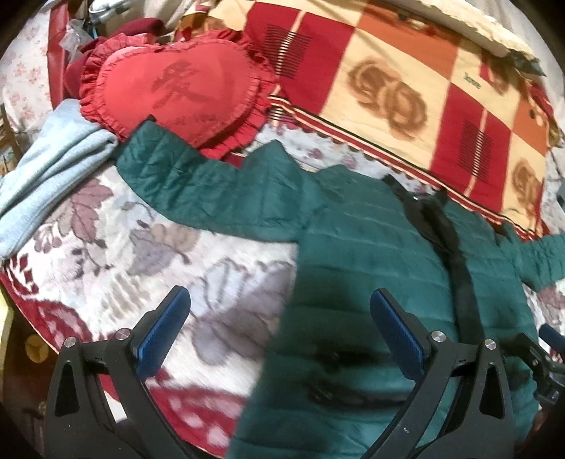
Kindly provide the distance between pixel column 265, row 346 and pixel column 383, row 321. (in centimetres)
Roughly 13.7 centimetres in a straight line.
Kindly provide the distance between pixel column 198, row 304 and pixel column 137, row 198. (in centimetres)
Roughly 24.6 centimetres in a straight line.
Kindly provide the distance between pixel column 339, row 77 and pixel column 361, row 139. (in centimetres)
Roughly 15.5 centimetres in a straight line.
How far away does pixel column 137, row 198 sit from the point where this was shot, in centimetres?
Pixel column 137, row 198 sits about 33.6 centimetres away.
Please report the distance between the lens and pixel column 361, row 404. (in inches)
That's 5.3 inches.
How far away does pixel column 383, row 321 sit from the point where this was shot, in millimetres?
About 93 millimetres from the camera.
